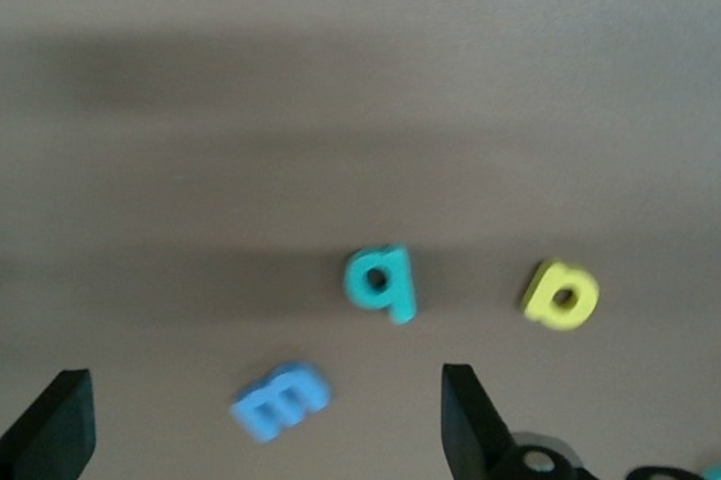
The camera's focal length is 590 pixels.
### If the photo were flipped horizontally, which side would the yellow letter be on, right or left?
left

### Suppose a robot drags the yellow letter a little to the right. Relative to the image, is that away from the centre or toward the centre?
away from the centre

